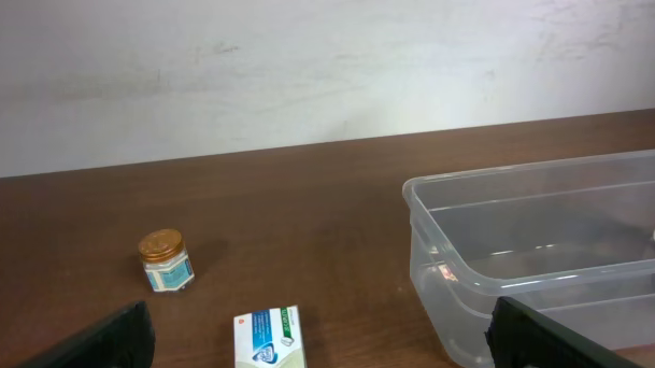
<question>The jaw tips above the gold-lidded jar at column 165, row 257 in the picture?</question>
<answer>No.</answer>
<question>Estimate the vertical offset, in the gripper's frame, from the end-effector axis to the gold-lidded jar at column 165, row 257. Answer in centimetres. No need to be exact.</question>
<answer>Move 11 centimetres down.</answer>
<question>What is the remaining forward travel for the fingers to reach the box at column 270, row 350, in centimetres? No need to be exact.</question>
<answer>About 10 centimetres along the axis.</answer>
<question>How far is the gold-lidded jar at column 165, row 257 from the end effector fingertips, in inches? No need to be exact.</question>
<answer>About 10 inches from the gold-lidded jar at column 165, row 257.</answer>
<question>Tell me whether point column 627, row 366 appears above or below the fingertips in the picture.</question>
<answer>In the picture, point column 627, row 366 is below the fingertips.</answer>
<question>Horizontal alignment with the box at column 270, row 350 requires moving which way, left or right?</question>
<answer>Left, as far as I can tell.</answer>
